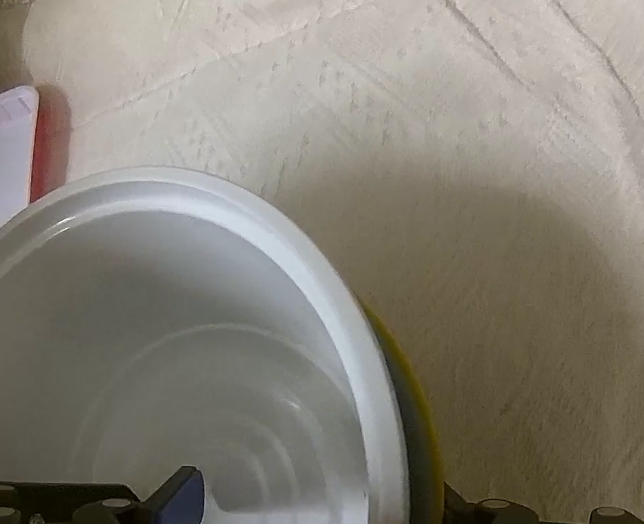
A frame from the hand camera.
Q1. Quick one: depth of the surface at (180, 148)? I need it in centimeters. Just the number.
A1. 33.1

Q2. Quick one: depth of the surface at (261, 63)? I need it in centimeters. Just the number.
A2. 32.6

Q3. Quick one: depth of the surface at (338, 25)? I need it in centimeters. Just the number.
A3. 30.6

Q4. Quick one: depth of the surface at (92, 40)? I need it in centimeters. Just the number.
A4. 41.0

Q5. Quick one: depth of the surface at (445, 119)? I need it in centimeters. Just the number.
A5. 23.7

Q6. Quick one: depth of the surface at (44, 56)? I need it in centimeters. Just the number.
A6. 43.2

